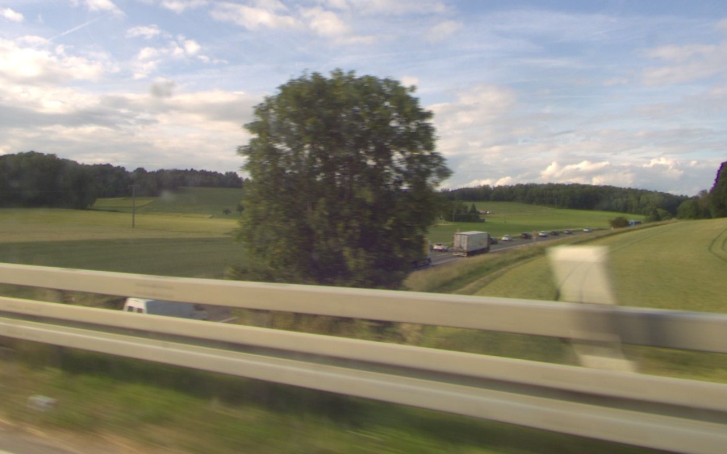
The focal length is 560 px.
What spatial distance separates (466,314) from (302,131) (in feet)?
69.7

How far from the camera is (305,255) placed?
2494 centimetres

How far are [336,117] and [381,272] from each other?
6662 millimetres

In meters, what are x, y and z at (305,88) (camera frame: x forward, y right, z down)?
(23.20, -2.44, -5.63)

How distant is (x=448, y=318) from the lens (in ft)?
126

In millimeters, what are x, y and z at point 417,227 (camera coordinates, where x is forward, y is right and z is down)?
(24188, 2224, 3)

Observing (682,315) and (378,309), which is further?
(682,315)

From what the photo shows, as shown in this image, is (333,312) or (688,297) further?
(688,297)

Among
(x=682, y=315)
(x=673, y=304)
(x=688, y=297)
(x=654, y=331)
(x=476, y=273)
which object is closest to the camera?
(x=654, y=331)

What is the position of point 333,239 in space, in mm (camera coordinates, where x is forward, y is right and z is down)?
(23619, -1303, 491)

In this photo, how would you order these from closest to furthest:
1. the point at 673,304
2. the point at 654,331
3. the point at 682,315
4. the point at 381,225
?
the point at 381,225 → the point at 654,331 → the point at 682,315 → the point at 673,304

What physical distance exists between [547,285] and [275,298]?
37118mm

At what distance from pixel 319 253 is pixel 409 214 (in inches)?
165

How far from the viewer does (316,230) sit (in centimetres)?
2494

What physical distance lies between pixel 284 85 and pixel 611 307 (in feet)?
96.9

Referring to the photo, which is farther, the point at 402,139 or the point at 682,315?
the point at 682,315

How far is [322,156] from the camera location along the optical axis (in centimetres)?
2421

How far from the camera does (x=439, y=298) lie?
49782mm

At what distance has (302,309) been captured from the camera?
23.3m

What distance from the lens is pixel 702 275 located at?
58985 millimetres

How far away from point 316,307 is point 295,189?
5153mm

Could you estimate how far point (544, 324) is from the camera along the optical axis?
119ft

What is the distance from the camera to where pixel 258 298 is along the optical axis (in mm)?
23422
